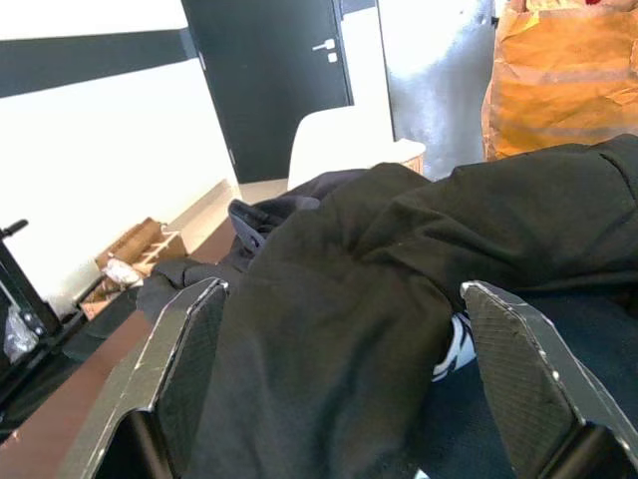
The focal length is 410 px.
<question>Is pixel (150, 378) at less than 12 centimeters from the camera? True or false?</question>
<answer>true</answer>
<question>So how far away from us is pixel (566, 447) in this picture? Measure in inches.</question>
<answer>About 3 inches from the camera.</answer>
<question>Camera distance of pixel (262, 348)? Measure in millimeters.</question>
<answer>That's 159 millimeters.</answer>
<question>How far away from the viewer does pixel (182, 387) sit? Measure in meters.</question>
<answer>Somewhere near 0.08 meters.</answer>
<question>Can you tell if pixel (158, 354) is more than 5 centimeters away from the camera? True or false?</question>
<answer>true</answer>
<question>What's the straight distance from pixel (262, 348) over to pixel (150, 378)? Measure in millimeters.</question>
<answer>That's roughly 92 millimeters.</answer>
